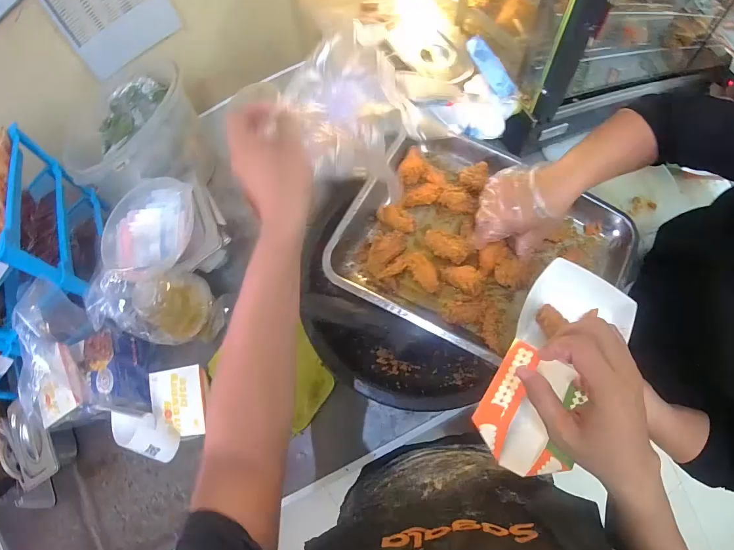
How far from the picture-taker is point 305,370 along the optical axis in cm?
58.2

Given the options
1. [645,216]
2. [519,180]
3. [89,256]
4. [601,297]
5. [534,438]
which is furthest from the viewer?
[89,256]

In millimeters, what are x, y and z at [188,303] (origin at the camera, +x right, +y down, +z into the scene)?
(-248, 32, 520)

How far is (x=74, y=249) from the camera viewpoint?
74.6 centimetres

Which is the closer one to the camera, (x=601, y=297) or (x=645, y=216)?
(x=601, y=297)

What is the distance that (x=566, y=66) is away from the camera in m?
0.471

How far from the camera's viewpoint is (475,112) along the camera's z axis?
583 millimetres

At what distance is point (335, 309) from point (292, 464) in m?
0.254

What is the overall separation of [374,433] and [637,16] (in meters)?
0.909

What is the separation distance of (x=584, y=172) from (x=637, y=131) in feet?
0.355

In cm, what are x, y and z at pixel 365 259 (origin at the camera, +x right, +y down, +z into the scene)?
(-0.2, -2.3, 58.6)

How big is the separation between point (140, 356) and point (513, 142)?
0.749 meters

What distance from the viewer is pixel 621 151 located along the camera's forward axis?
0.419 meters

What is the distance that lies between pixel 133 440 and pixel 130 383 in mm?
108

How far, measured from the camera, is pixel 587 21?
1.254 feet

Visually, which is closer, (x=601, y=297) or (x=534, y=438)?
(x=534, y=438)

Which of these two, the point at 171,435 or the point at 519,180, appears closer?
the point at 519,180

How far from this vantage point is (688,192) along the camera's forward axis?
625mm

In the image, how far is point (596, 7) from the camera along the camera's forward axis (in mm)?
364

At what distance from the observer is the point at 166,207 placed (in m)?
0.603

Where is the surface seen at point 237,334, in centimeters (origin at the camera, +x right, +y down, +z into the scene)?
(-11.6, 4.9, 34.3)

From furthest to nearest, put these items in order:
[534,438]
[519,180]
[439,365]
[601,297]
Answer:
1. [439,365]
2. [519,180]
3. [601,297]
4. [534,438]

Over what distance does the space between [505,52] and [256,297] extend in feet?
1.945
